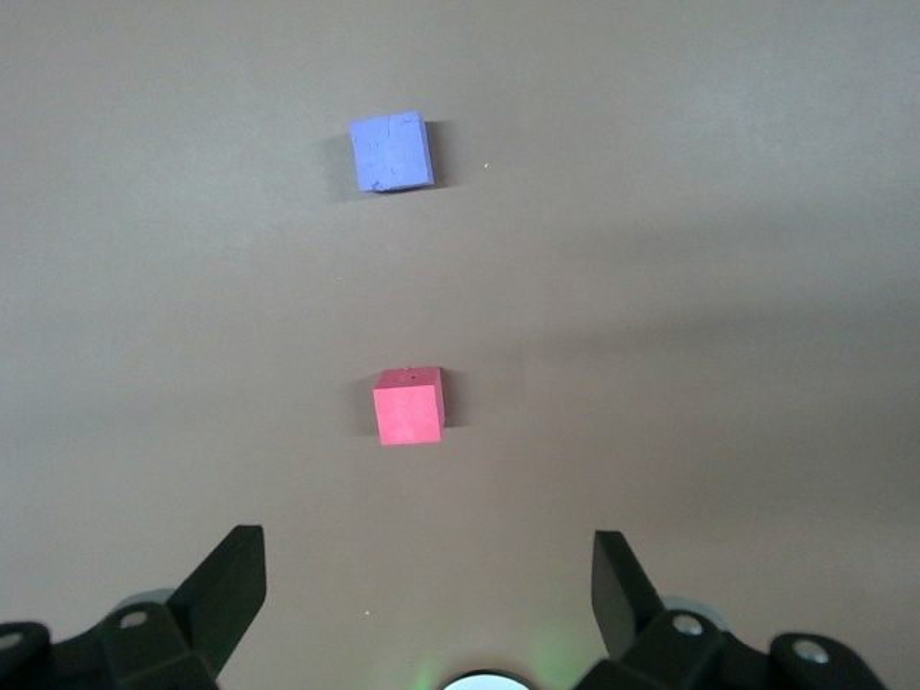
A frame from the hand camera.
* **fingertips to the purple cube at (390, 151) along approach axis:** 13.1 inches
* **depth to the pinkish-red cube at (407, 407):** 21.3 inches
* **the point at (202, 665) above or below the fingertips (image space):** Below
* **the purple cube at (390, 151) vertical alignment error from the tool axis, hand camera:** 8.1 inches up
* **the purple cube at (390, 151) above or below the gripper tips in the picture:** Above
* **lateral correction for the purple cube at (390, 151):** 2.1 inches to the left
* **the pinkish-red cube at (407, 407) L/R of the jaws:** Left
